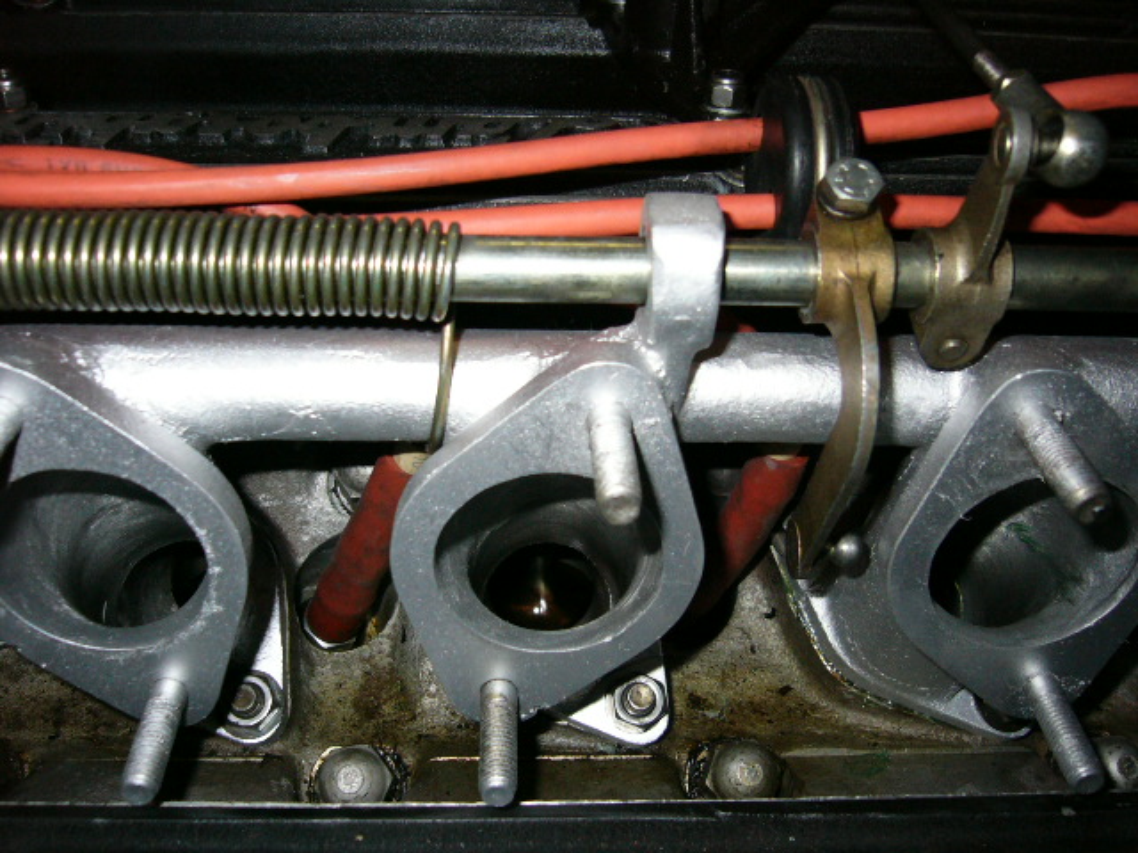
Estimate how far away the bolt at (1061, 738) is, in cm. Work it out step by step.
Edges: (1031, 672), (1094, 792)
True span ≈ 2.9 cm
Span in the image = √((1094 - 1031)² + (792 - 672)²) = 136 px
Focal length ≈ 1150 px
Distance = focal length × true span / span in the image = 1150 × 2.9 / 136 = 24.5 cm
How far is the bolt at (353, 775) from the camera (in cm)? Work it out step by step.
Edges: (313, 776), (394, 776)
True span ≈ 2.1 cm
Span in the image = 394 - 313 = 81 px
Distance = focal length × true span / span in the image = 1150 × 2.1 / 81 = 29.8 cm
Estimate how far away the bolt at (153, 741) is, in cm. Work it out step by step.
Edges: (174, 678), (133, 805)
True span ≈ 2.7 cm
Span in the image = √((174 - 133)² + (805 - 678)²) = 133 px
Distance = focal length × true span / span in the image = 1150 × 2.7 / 133 = 23.3 cm
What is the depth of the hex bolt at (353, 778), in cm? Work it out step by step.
Edges: (314, 776), (394, 776)
True span ≈ 2.1 cm
Span in the image = 394 - 314 = 80 px
Distance = focal length × true span / span in the image = 1150 × 2.1 / 80 = 30.2 cm
